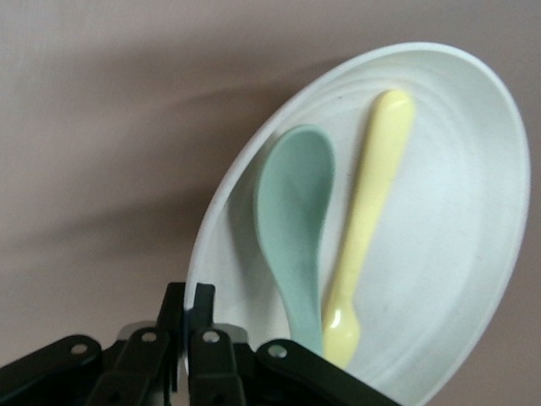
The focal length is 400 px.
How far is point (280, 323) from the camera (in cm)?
19.8
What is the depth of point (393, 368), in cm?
22.4
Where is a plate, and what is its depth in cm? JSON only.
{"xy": [444, 249], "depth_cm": 21.8}
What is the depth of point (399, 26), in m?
0.218
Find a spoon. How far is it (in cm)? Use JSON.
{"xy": [295, 177], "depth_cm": 17.4}
